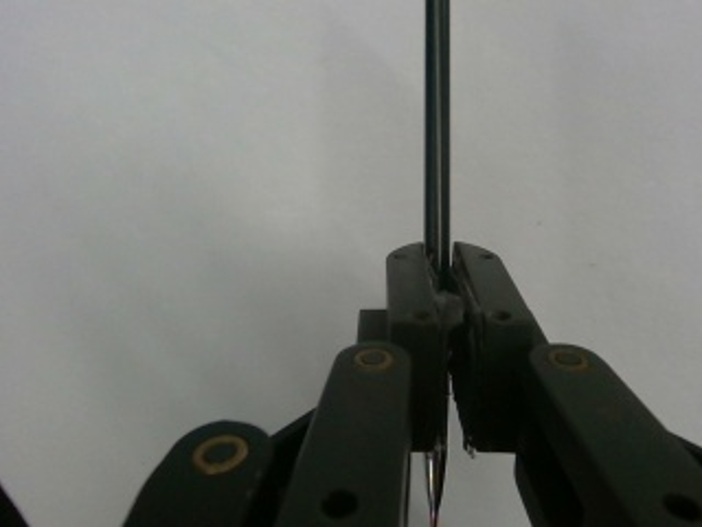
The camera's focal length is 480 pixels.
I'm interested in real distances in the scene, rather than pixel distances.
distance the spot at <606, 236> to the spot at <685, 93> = 59 millimeters
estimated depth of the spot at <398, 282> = 96 millimeters
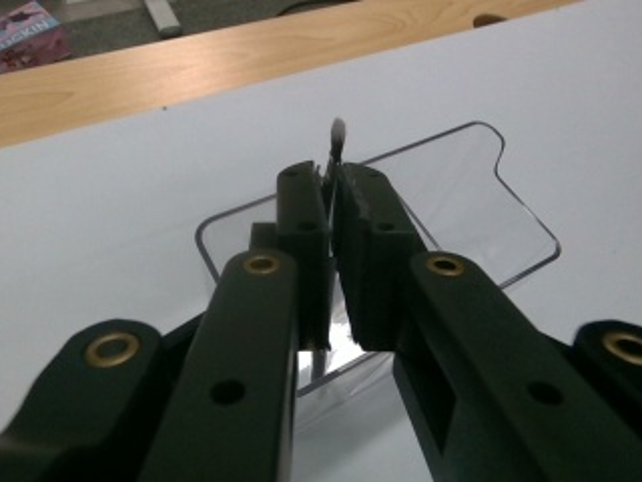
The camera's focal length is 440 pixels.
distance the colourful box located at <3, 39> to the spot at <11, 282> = 1289 millimeters
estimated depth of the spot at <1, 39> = 1136 millimeters
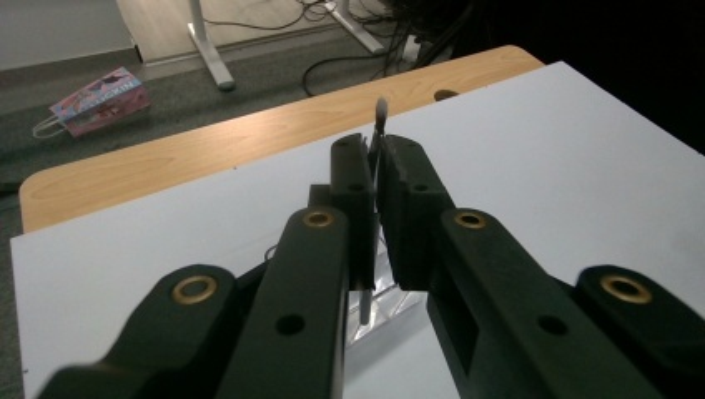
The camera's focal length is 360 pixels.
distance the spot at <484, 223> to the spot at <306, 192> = 321 millimeters
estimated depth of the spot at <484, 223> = 79 millimeters
